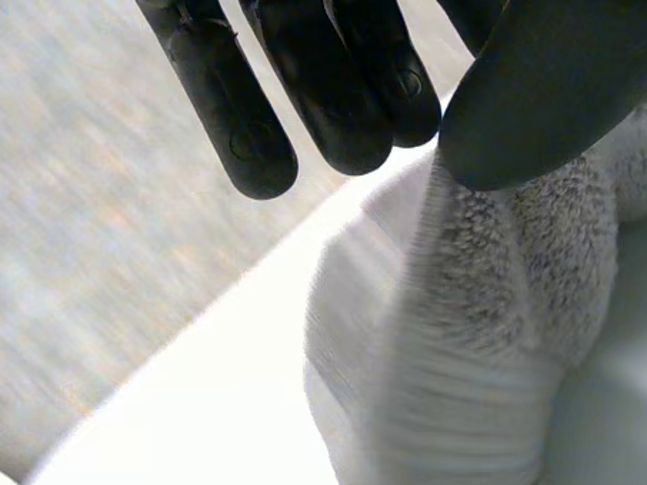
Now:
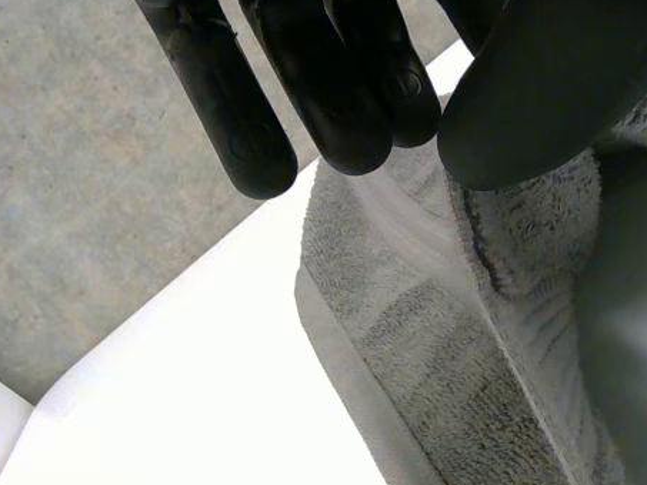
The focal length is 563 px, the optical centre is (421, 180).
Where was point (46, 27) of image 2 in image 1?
[43, 95]
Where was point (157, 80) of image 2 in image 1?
[155, 143]
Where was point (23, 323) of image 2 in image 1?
[14, 398]
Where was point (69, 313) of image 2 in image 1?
[62, 385]
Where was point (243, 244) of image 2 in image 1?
[242, 311]
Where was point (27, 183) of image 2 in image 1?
[21, 252]
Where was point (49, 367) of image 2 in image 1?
[40, 443]
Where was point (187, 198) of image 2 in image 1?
[185, 262]
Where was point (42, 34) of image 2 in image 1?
[38, 102]
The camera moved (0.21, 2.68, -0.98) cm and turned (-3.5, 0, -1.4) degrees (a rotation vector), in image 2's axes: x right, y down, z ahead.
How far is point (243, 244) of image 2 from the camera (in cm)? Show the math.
Match in image 1: (242, 311)
Lens distortion: small
Without the rotation = (242, 311) rotated by (3.5, 0, 1.4) degrees = (241, 271)
Disparity in y = 271 − 244 = 27 px
Pixels from centre = 271 − 180 = 91 px
Depth = (focal length × move down − pixels from centre × move ahead) / disparity = (563 × 2.68 − 91 × (-0.98)) / 27 = (1508.84 − (-89.18)) / 27 = 1598.02 / 27 = 59.2 cm
